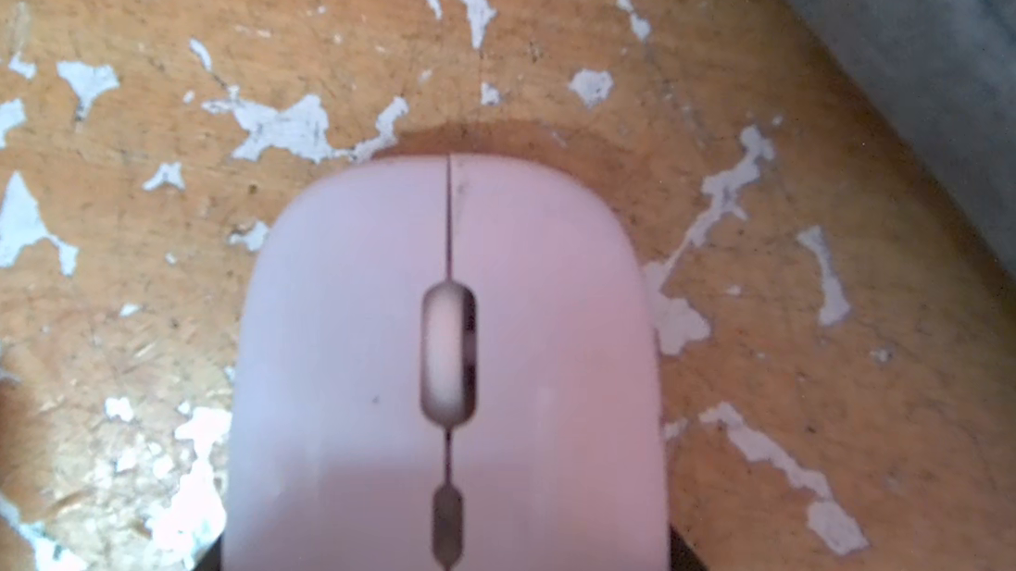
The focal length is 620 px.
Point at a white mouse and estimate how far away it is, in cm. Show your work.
Position in the image: (446, 539)
Opposite edges: (230, 464), (663, 464)
Size in pixels = 663 − 230 = 433 px
Actual size ≈ 4.9 cm
Distance from the camera = focal length × actual size ÷ size in pixels = 620 × 4.9 ÷ 433 = 7.0 cm
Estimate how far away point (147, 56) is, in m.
0.100
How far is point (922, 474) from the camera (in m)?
0.098
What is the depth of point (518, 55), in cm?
10.0
